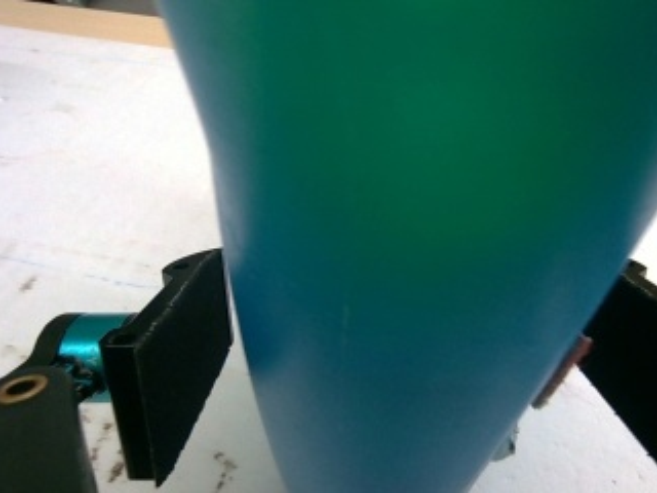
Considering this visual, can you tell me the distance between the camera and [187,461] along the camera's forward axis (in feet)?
0.48

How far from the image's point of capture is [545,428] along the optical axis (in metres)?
0.15

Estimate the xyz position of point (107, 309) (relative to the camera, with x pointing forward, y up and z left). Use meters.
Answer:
(0.189, -0.026, 0.092)

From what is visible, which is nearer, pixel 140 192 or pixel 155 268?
pixel 155 268

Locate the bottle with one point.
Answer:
(448, 247)

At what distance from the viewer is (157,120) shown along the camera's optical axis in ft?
0.92

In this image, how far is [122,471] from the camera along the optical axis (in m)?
0.15

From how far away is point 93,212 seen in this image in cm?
22.8

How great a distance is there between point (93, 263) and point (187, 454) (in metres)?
0.10

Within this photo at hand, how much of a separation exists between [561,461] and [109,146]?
270 millimetres

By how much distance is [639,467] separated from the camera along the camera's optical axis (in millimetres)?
141

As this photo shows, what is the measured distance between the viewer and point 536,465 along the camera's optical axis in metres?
0.14

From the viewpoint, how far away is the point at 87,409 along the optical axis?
0.16 m

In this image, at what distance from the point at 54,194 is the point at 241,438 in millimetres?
170

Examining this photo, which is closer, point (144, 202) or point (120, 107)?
point (144, 202)

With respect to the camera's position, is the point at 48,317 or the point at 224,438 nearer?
the point at 224,438

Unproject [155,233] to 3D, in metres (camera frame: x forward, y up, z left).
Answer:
(0.217, 0.006, 0.083)

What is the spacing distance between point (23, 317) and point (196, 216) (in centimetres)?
8.3
